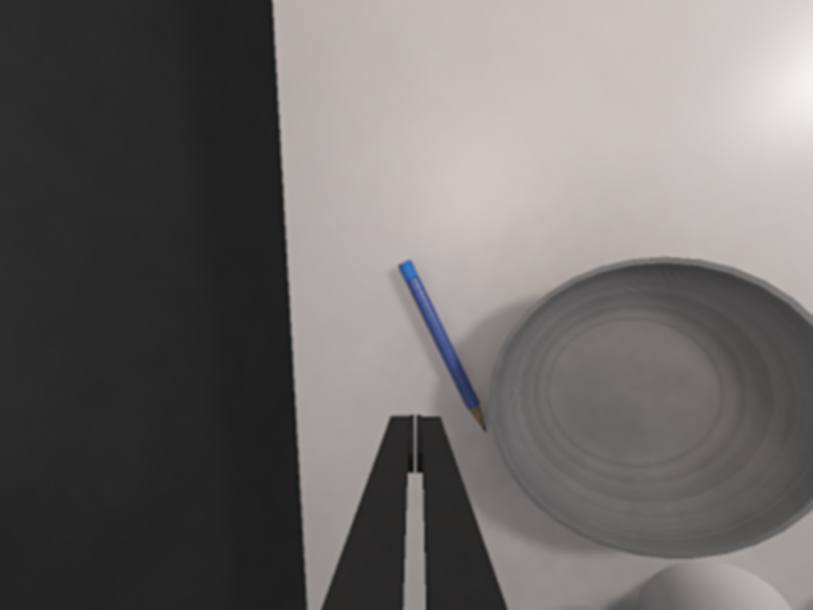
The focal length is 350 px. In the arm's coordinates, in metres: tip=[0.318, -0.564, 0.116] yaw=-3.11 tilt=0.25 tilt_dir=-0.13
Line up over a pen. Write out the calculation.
Pen: at (442, 340)
Going straight down, the gripper lands at: (458, 341)
Gap right in the image ≈ -0.010 m
Gap up in the image ≈ 0.002 m
Image right, in the arm's axes = (cos(yaw), sin(yaw)) = (cos(-3.11), sin(-3.11)) = (-1.000, -0.032)
Image up, in the arm's axes = (-sin(yaw), cos(yaw)) = (0.032, -1.000)
Move = gap right * image right + gap up * image up = -0.010 * (-1.000, -0.032) + 0.002 * (0.032, -1.000) = (0.010, -0.002) m
Target = tip + move = (0.318, -0.564) + (0.010, -0.002) = (0.328, -0.566) m
Distance to move = sqrt(0.010^2 + (-0.002)^2) = 0.010 m
Lined up before moving (within 0.02 m)? 0.010 < 0.02, so yes
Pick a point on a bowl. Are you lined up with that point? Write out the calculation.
Bowl: at (661, 407)
Going straight down, the gripper lands at: (458, 341)
Gap right in the image ≈ 0.124 m
Gap up in the image ≈ -0.032 m
Image right, in the arm's axes = (cos(yaw), sin(yaw)) = (cos(-3.11), sin(-3.11)) = (-1.000, -0.032)
Image up, in the arm's axes = (-sin(yaw), cos(yaw)) = (0.032, -1.000)
Move = gap right * image right + gap up * image up = 0.124 * (-1.000, -0.032) + (-0.032) * (0.032, -1.000) = (-0.125, 0.028) m
Target = tip + move = (0.318, -0.564) + (-0.125, 0.028) = (0.193, -0.536) m
Distance to move = sqrt((-0.125)^2 + 0.028^2) = 0.128 m
Lined up (within 0.02 m)? 0.128 >= 0.02, so no
